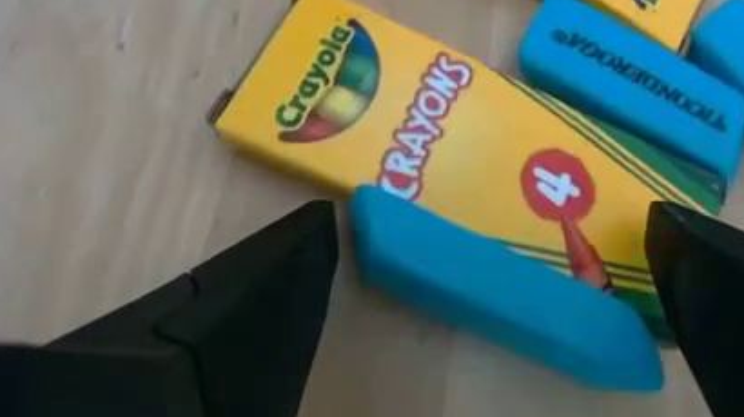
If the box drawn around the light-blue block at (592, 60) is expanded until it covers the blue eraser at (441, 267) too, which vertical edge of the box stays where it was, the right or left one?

right

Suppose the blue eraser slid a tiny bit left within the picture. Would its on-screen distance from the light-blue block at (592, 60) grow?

yes

